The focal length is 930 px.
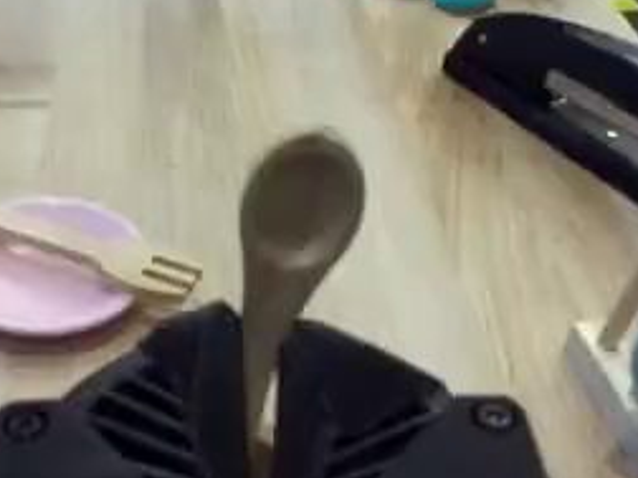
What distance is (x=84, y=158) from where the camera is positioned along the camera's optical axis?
1.389 ft

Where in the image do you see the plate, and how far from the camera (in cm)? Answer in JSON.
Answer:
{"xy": [16, 287], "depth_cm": 34.4}

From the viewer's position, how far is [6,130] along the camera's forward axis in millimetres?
430

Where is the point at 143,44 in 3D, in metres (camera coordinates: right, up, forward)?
(-0.098, 0.108, 0.514)

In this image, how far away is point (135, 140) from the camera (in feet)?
1.445

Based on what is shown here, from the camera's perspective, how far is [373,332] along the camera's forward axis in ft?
1.190

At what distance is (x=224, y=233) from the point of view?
39.6cm

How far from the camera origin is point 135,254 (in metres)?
0.355

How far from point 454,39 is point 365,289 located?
244 millimetres

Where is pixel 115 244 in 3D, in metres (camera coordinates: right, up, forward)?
(-0.080, -0.002, 0.357)

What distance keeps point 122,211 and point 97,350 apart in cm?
8.4

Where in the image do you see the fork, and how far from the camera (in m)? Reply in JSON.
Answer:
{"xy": [67, 246], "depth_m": 0.353}

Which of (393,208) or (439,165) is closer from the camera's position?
(393,208)

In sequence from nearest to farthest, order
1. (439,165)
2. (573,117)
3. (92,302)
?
(92,302)
(439,165)
(573,117)

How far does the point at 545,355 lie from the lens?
1.207 ft

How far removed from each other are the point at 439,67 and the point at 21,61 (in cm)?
23.2

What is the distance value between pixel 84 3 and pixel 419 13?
20.6 centimetres

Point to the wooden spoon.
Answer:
[297, 226]

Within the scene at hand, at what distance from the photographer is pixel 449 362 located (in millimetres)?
357

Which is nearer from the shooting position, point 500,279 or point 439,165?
point 500,279
